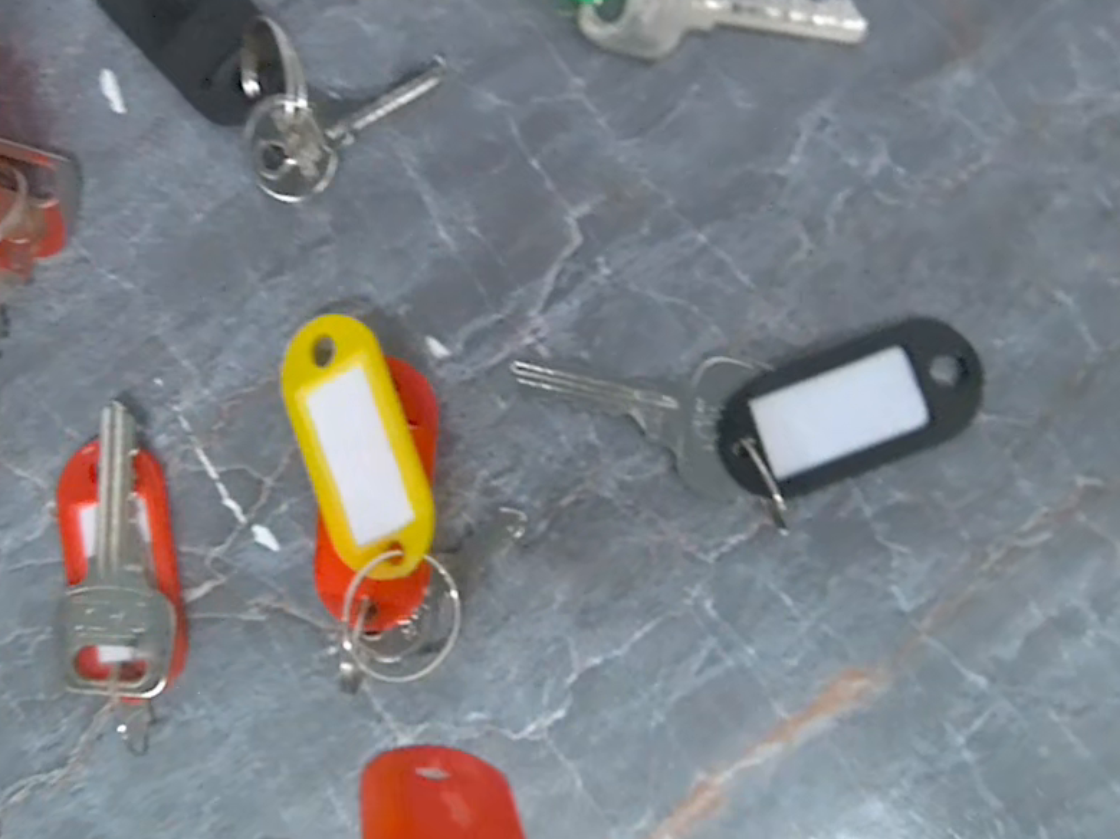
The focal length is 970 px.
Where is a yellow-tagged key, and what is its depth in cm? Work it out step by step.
Location: (358, 450)
Edges: (319, 318), (397, 576)
Apparent span = √((397 − 319)² + (576 − 318)²) = 270 px
Real span ≈ 4.9 cm
Depth = focal length × real span ÷ apparent span = 970 × 4.9 ÷ 270 = 17.6 cm
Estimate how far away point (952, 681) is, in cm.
17.8
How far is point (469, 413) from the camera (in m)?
0.19
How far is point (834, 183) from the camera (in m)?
0.18
